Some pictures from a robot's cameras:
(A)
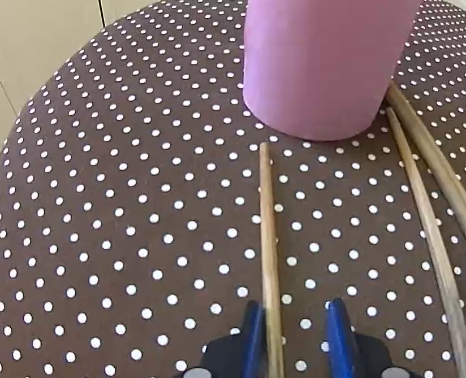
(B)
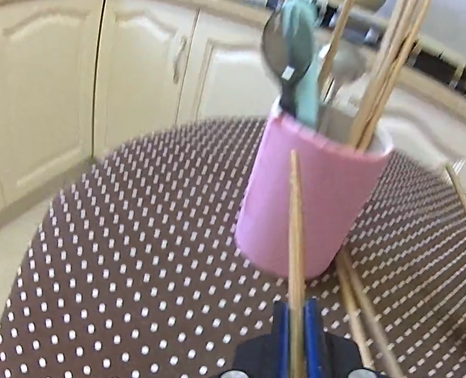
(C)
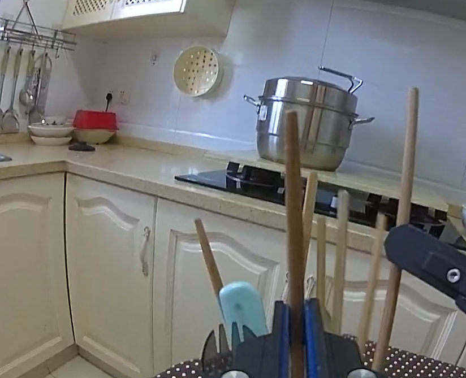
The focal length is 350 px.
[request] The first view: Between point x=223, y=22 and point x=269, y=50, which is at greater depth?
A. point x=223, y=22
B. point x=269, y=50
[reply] A.
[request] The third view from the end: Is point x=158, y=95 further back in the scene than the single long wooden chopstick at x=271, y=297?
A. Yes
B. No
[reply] A.
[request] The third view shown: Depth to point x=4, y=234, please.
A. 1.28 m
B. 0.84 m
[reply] B.
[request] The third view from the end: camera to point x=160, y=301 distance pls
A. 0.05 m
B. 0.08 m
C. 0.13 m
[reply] C.
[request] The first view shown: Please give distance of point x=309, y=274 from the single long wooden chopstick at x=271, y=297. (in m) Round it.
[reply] 0.02 m
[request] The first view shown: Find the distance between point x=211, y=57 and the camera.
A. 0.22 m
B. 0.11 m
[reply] A.
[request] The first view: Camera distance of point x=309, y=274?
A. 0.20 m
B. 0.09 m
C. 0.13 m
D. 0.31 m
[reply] C.
